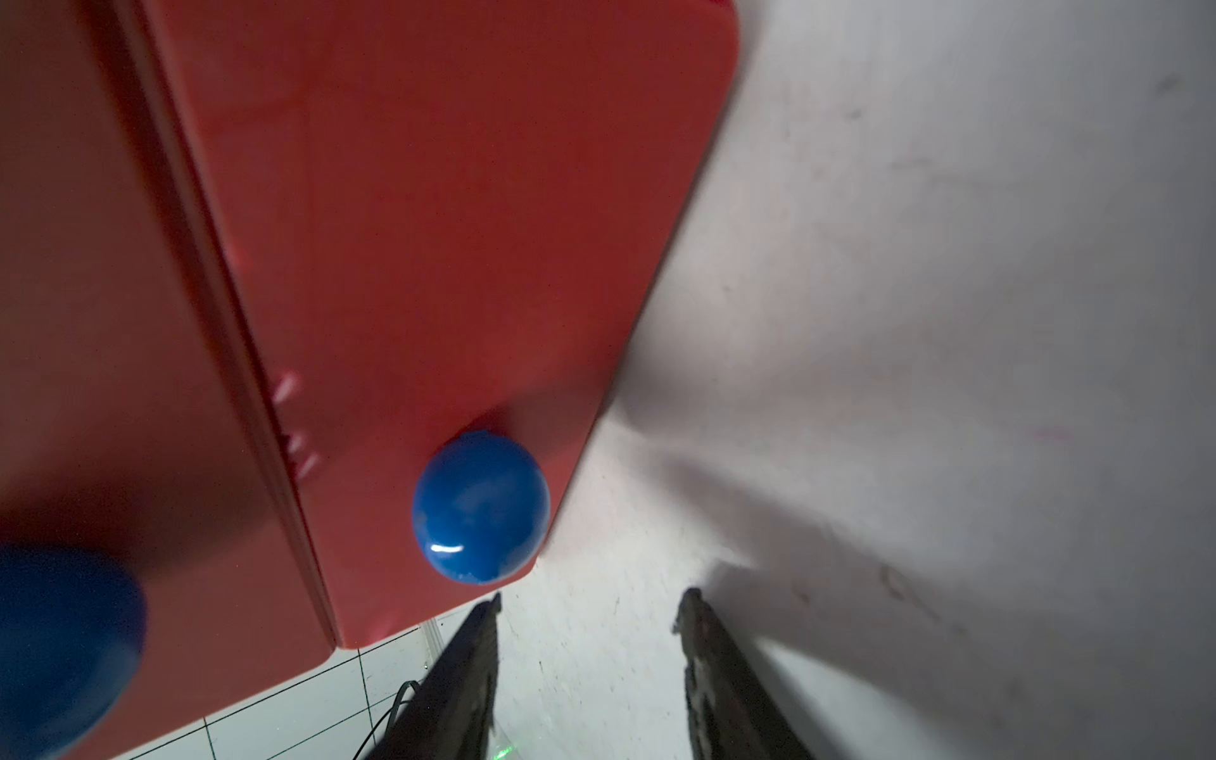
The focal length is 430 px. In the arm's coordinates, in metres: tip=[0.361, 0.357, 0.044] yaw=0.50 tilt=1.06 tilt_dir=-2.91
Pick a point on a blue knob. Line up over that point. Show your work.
Blue knob: at (483, 492)
Going straight down, the gripper lands at: (679, 584)
Offset right in the picture: about -0.013 m
Offset up in the picture: about 0.029 m
Picture right, in the arm's axes = (cos(yaw), sin(yaw)) = (cos(0.50), sin(0.50)) = (0.878, 0.479)
Picture up, in the arm's axes = (-sin(yaw), cos(yaw)) = (-0.479, 0.878)
Move = offset right * picture right + offset up * picture up = -0.013 * (0.878, 0.479) + 0.029 * (-0.479, 0.878) = (-0.025, 0.019) m
Goal = tip + move = (0.361, 0.357) + (-0.025, 0.019) = (0.336, 0.376) m
Distance to move = sqrt((-0.025)^2 + 0.019^2) = 0.031 m
Lined up before moving (within 0.02 m)? 0.031 >= 0.02, so no
